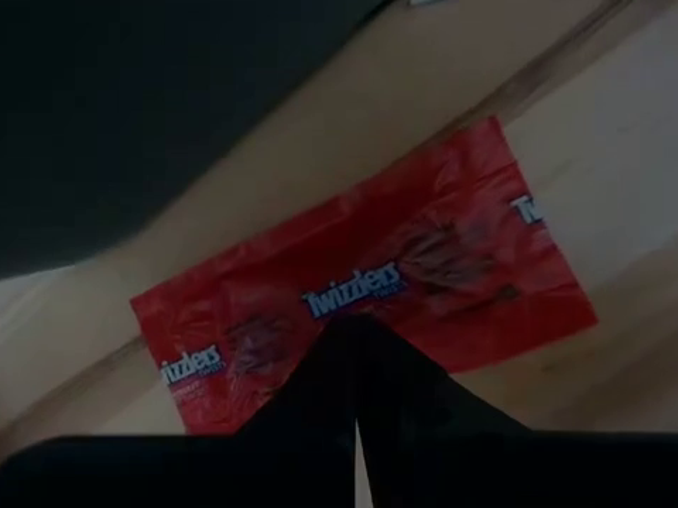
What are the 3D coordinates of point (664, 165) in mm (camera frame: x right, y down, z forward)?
(74, -20, 110)

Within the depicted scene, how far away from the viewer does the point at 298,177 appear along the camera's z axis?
0.421 feet

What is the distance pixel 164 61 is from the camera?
7.8 cm

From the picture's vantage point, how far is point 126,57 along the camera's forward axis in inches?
2.77

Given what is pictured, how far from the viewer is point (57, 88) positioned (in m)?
0.066

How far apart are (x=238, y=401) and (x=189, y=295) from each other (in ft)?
0.111

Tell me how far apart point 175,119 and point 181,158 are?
1.9cm

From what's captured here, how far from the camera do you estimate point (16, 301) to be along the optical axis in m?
0.149

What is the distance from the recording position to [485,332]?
11.7cm

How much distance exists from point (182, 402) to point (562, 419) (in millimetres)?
102

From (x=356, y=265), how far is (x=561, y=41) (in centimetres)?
7.4

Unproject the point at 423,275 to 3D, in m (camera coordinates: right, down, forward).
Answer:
(0.021, 0.006, 0.118)

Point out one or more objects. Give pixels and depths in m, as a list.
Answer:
- flat red packet [372,288]: 0.120 m

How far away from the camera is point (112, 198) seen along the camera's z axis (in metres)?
0.107

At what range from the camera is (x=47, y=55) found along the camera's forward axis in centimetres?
6.0

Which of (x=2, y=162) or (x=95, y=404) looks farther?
(x=95, y=404)

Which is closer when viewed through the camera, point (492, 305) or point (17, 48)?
point (17, 48)
